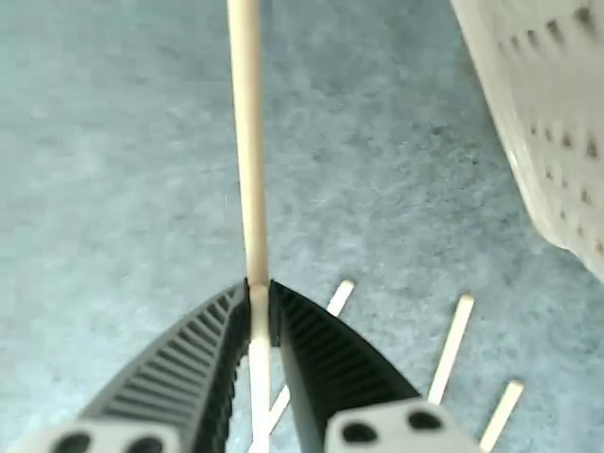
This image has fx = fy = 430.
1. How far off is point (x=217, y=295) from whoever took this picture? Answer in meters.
It's about 0.121 m away.
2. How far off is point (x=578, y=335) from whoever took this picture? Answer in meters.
It's about 0.180 m away.
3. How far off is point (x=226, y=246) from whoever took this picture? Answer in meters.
It's about 0.209 m away.
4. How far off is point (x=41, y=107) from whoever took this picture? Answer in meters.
It's about 0.209 m away.
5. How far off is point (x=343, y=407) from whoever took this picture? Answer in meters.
It's about 0.082 m away.
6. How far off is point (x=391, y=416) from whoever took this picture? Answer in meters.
It's about 0.075 m away.
